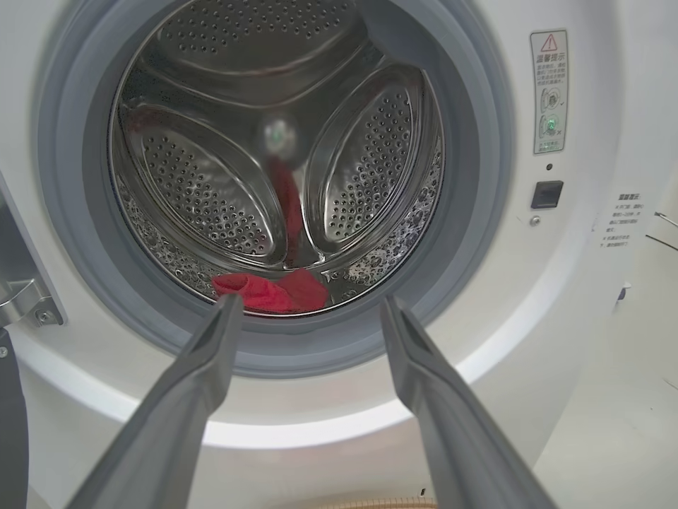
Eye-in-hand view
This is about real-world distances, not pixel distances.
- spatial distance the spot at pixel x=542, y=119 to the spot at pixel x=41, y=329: 38.7 cm
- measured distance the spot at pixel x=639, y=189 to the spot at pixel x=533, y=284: 9.9 cm
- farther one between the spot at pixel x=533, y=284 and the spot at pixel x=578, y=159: the spot at pixel x=533, y=284
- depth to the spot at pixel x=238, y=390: 29.4 cm
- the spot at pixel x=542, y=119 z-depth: 23.7 cm
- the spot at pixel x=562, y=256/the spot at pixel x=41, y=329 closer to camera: the spot at pixel x=41, y=329
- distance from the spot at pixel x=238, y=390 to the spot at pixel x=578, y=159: 32.3 cm
